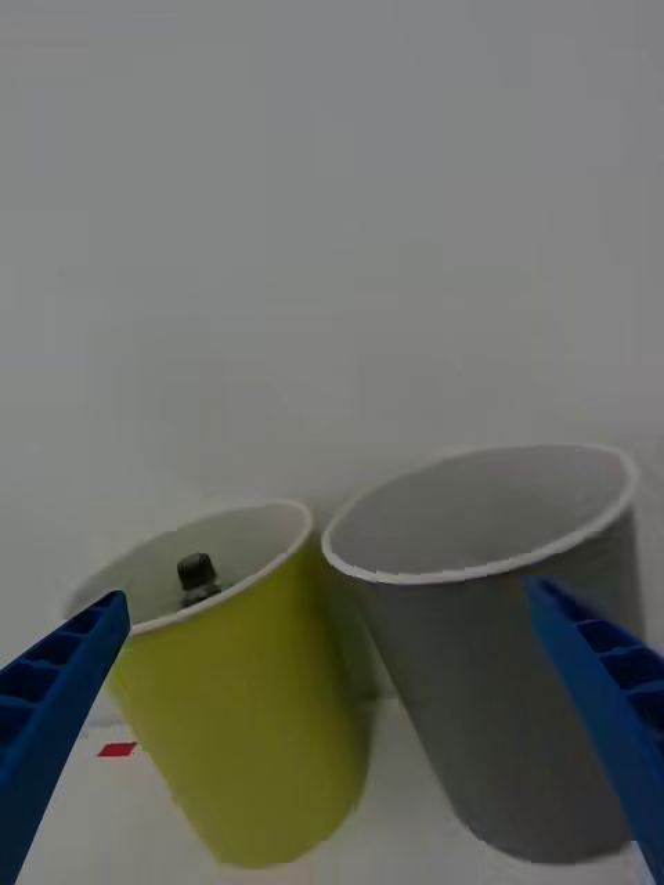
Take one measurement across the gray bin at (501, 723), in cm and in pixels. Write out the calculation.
Real size ≈ 27.7 cm
Opposite edges: (477, 450), (491, 843)
Size in the image = √((491 − 477)² + (843 − 450)²) = 393 px
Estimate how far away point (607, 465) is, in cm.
35.7
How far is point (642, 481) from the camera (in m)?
0.435
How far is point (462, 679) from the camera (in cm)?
30.7
